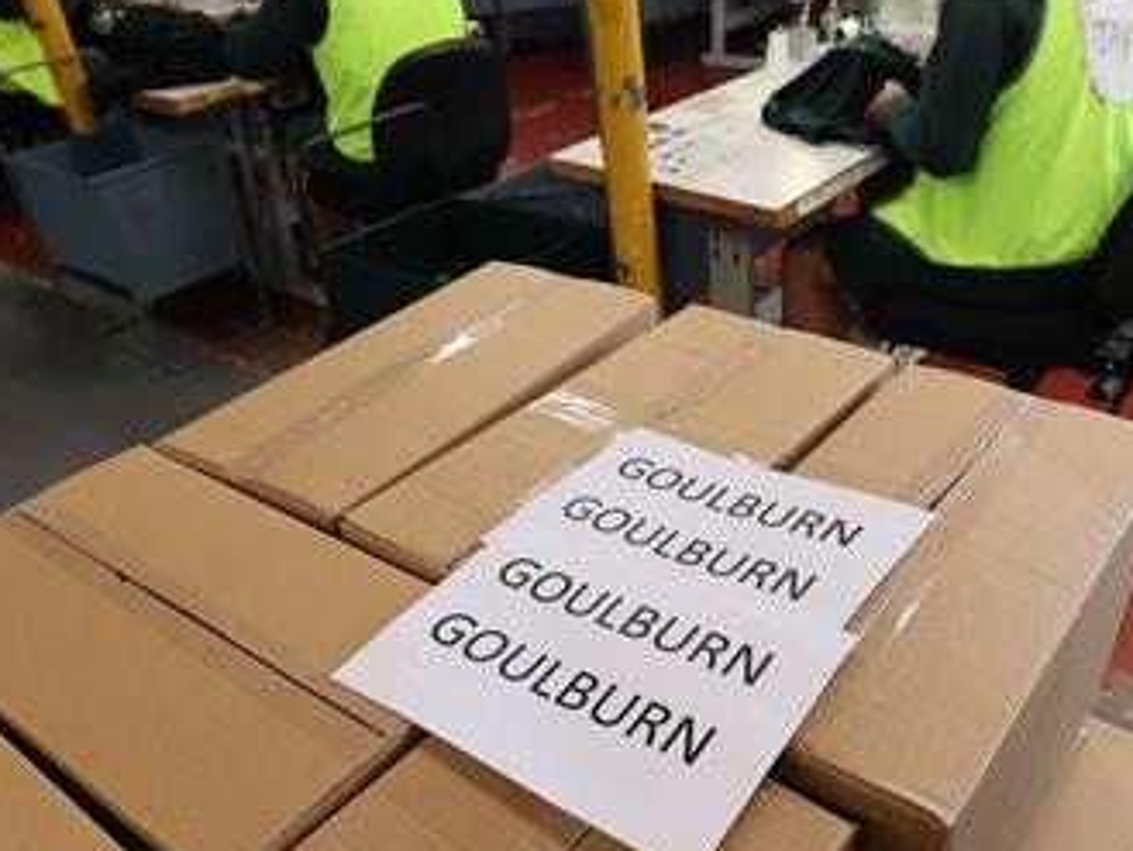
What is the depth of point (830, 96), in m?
1.83
